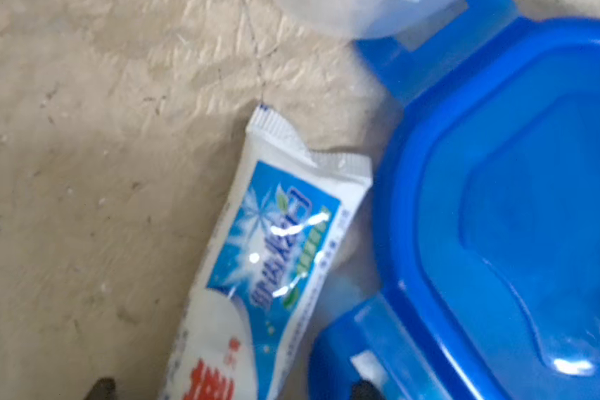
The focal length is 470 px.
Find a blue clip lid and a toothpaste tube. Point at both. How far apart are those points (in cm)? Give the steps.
Blue clip lid: pixel (574, 215), depth ≈ 10.5 cm
Toothpaste tube: pixel (297, 192), depth ≈ 9.5 cm
Gap across the image ≈ 6.3 cm
Depth gap = 10.5 - 9.5 = 1.0 cm
Distance = sqrt(gap across the image^2 + depth gap^2) = sqrt(6.3^2 + 1.0^2) = 6.4 cm
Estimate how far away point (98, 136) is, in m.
0.10
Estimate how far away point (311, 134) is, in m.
0.11
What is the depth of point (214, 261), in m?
0.09
